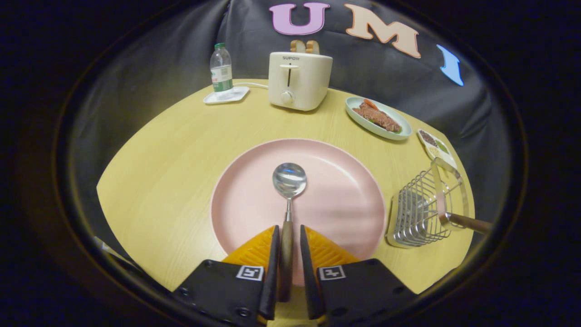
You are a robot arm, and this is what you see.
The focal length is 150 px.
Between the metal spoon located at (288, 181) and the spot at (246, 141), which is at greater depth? spot at (246, 141)
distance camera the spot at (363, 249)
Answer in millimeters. 131
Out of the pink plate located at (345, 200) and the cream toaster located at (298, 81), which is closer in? pink plate
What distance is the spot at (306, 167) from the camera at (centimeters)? 21.7
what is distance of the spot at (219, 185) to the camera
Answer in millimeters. 159
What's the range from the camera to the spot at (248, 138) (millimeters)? 266
